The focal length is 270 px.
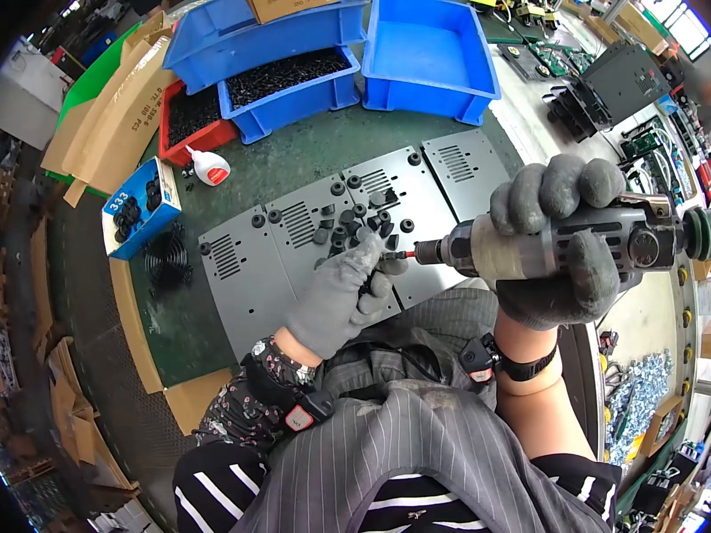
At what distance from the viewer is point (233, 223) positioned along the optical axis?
357mm

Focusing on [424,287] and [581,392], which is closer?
[424,287]

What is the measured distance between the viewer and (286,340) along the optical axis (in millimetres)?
246

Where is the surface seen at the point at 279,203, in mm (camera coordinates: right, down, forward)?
(-105, -86, 358)

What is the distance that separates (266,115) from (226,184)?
12.0 centimetres

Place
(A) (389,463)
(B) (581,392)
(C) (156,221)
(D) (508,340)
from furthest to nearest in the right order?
(B) (581,392) → (C) (156,221) → (D) (508,340) → (A) (389,463)

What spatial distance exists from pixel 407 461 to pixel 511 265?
0.623 feet

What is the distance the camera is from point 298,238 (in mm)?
350

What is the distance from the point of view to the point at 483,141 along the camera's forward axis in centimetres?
36.4

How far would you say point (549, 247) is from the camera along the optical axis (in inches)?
4.55

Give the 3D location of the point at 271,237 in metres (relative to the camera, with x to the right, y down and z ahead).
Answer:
(-0.111, -0.039, 0.351)

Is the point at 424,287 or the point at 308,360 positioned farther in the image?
the point at 424,287

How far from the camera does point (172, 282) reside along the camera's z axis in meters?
0.357

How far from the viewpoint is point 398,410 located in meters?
0.218

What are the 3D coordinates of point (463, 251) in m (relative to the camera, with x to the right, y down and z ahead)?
(0.066, -0.009, 0.158)

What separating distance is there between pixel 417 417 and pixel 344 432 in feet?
0.235

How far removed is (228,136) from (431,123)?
32.8 cm

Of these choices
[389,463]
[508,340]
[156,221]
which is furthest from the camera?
[156,221]

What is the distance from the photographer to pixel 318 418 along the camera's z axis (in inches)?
9.54

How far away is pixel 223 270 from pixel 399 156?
0.293 metres

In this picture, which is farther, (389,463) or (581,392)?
(581,392)

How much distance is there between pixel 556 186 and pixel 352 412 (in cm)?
25.7

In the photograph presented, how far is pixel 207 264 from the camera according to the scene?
351 mm
